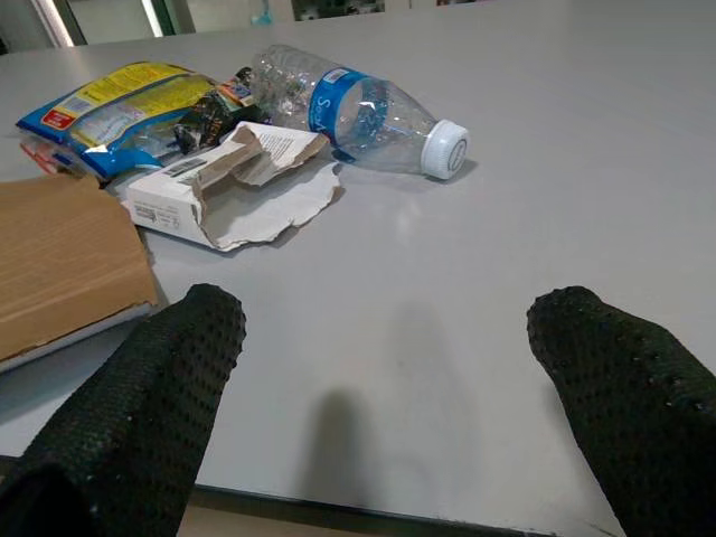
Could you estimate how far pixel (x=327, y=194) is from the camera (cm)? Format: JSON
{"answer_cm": 27}

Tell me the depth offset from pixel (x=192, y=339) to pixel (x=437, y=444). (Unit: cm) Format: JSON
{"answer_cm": 6}

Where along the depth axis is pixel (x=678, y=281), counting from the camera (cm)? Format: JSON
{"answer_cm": 18}

